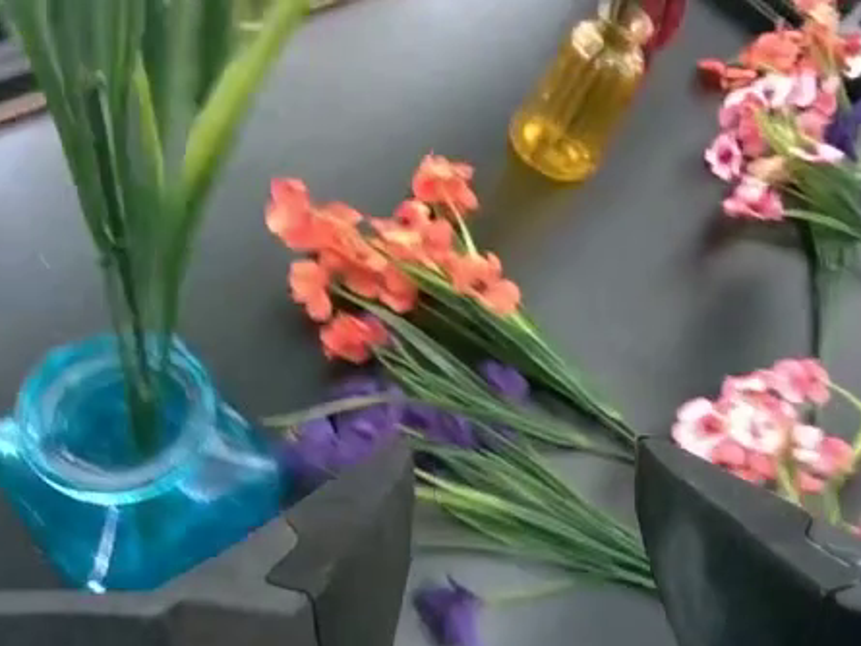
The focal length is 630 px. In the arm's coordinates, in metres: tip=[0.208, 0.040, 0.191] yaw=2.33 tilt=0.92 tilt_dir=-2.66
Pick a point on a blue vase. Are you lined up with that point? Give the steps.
Blue vase: at (175, 501)
Going straight down, the gripper lands at: (337, 611)
Error right in the picture: about -0.065 m
Error up in the picture: about 0.015 m
Picture right, in the arm's axes = (cos(yaw), sin(yaw)) = (cos(2.33), sin(2.33)) = (-0.688, 0.725)
Picture up, in the arm's axes = (-sin(yaw), cos(yaw)) = (-0.725, -0.688)
Move = error right * picture right + error up * picture up = -0.065 * (-0.688, 0.725) + 0.015 * (-0.725, -0.688) = (0.034, -0.057) m
Target = tip + move = (0.208, 0.040) + (0.034, -0.057) = (0.242, -0.017) m
Distance to move = sqrt(0.034^2 + (-0.057)^2) = 0.066 m
Lined up (within 0.02 m)? 0.066 >= 0.02, so no
